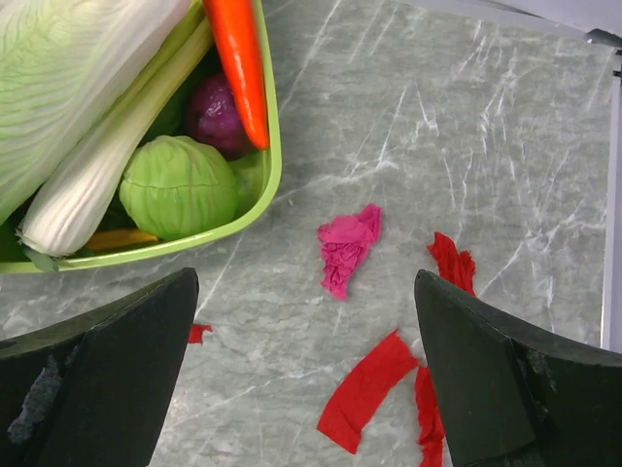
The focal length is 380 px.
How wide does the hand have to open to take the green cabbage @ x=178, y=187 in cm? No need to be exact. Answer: 9 centimeters
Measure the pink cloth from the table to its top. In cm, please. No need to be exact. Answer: 3 centimeters
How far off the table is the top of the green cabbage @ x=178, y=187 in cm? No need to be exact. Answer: 10 centimeters
